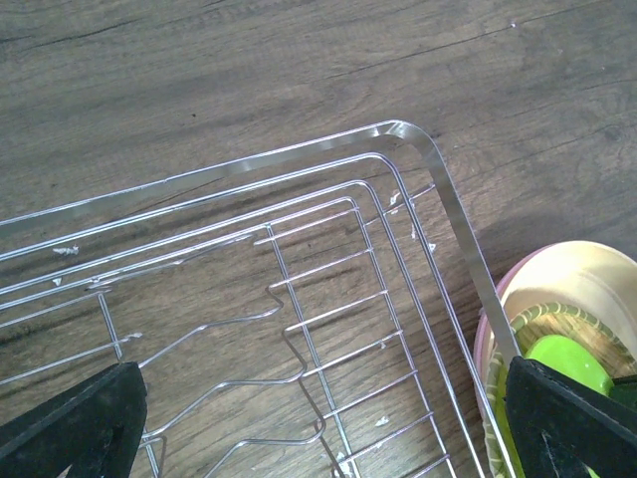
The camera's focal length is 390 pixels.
> Estimate how much forward motion is left before the fingertips draw level with the dish rack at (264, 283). Give it in m. Answer in JSON.
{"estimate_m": 0.169}
> lateral delta fingertips to the dish rack
Give it in m. Answer in JSON. Positive means right.
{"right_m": -0.042}
